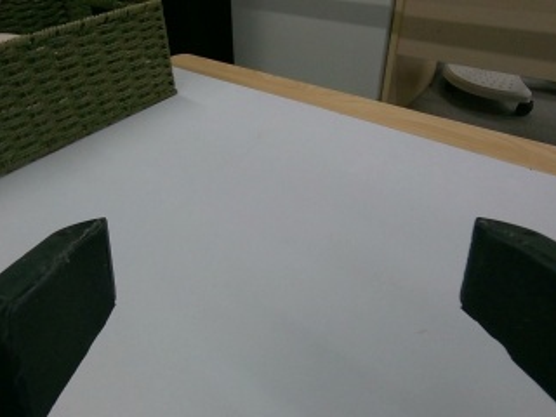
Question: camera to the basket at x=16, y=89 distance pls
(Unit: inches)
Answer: The depth is 14.1 inches.

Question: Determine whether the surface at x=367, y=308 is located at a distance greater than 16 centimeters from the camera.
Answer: Yep.

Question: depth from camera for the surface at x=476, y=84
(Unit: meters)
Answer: Roughly 1.667 meters.

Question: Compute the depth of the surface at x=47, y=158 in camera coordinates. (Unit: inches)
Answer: Somewhere near 15.8 inches.

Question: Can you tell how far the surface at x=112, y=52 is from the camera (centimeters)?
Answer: 42.0 centimeters, roughly.

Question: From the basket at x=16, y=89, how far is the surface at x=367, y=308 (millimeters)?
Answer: Approximately 383 millimeters.

